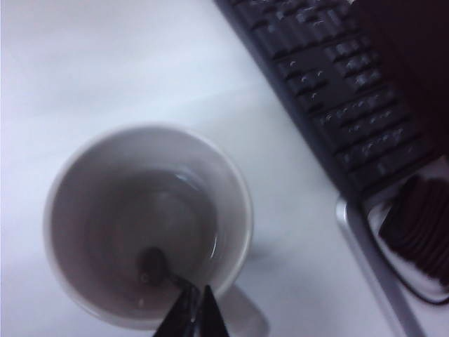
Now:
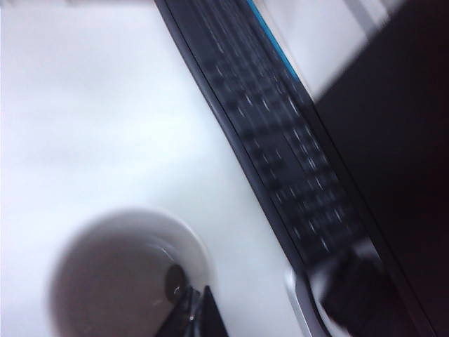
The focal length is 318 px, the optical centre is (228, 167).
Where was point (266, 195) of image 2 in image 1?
[308, 121]
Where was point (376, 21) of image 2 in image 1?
out of view
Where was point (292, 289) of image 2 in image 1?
[346, 223]
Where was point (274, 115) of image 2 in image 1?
[312, 31]
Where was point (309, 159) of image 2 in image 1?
[358, 76]
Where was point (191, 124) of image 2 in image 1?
[216, 54]
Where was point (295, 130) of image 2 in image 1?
[338, 45]
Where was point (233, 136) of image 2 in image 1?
[264, 59]
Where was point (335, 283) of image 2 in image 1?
[399, 214]
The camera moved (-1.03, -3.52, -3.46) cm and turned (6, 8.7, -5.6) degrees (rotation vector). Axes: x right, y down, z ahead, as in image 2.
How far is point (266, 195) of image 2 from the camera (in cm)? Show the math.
In image 1: (308, 121)
Lens distortion: small
With the camera's turn undone = (308, 121) rotated by (-6, -8.7, 5.6) degrees = (260, 161)
Parallax in y = 161 - 195 = -34 px
Pixels from centre = 161 - 167 = -6 px
Depth = (focal length * move down - pixels from centre * move ahead) / parallax = (318 * (-3.52) - (-6) * (-3.46)) / (-34) = (-1119.36 - 20.76) / (-34) = -1140.12 / (-34) = 33.5 cm
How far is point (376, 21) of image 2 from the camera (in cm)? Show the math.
In image 1: out of view, so can't triangulate
Estimated depth: about 42.2 cm
